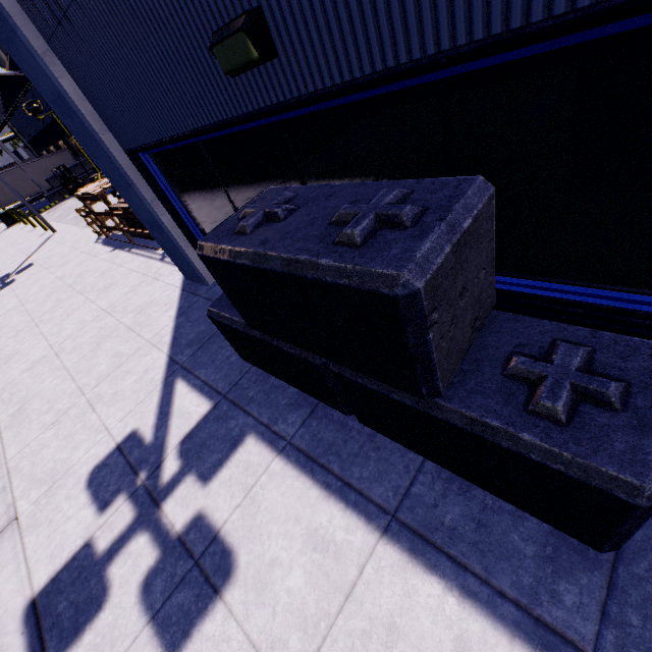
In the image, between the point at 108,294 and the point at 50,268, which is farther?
the point at 50,268

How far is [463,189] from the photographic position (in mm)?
1733

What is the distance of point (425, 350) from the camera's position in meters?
1.68

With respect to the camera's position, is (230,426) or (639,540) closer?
(639,540)

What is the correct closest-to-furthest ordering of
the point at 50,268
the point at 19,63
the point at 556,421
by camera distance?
1. the point at 556,421
2. the point at 19,63
3. the point at 50,268

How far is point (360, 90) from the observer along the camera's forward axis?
7.00 feet

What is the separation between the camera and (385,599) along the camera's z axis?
222cm

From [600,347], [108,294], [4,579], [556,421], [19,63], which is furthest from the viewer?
[108,294]

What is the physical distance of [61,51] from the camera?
13.3 ft

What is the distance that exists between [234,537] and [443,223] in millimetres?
3017

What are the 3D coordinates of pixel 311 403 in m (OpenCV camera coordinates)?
(-0.16, 0.86, 3.60)

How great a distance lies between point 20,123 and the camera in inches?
1549

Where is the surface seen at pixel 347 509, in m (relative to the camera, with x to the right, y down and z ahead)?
(0.18, 1.53, 2.71)

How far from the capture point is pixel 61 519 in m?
3.68

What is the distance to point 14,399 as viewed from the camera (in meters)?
6.00

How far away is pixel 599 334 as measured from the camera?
77.7 inches

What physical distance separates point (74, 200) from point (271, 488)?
104 ft

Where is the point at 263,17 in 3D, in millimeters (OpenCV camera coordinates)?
(-417, -2049, 2168)

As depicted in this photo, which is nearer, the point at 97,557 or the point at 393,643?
the point at 393,643

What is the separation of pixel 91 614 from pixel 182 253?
504 centimetres

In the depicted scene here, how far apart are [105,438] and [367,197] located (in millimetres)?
4597

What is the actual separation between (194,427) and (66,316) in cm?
650

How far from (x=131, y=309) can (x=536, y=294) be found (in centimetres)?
736
